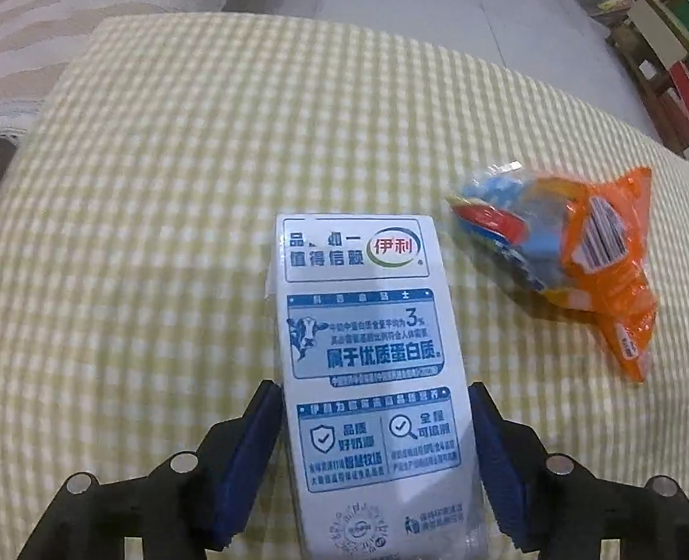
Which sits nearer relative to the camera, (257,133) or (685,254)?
(257,133)

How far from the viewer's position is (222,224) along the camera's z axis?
0.147 metres

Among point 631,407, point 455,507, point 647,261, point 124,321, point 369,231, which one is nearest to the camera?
point 455,507

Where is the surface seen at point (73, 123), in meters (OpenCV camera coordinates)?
(-0.148, -0.085, 0.154)

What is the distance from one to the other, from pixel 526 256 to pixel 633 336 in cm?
7.7

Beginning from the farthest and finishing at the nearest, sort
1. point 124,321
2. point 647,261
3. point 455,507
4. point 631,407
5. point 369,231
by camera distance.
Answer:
point 647,261 → point 631,407 → point 124,321 → point 369,231 → point 455,507

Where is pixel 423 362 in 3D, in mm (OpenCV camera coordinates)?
(20, 21, 92)

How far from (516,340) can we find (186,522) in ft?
0.469

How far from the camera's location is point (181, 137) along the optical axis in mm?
159

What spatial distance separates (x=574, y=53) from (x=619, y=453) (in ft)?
5.401

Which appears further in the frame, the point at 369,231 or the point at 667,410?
the point at 667,410

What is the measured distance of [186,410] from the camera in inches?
4.75

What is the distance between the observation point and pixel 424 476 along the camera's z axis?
3.16 inches

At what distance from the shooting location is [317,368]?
87 mm

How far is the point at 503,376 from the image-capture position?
144 mm

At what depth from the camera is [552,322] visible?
0.516 ft

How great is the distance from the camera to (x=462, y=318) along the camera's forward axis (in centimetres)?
14.9

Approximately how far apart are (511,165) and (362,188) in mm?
89

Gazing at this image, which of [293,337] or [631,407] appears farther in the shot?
[631,407]

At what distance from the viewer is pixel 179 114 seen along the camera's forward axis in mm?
164

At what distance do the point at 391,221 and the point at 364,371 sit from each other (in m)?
0.044

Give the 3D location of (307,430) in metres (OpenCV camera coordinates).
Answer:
(-0.009, 0.034, 0.081)

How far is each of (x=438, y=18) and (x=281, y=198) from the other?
1238mm
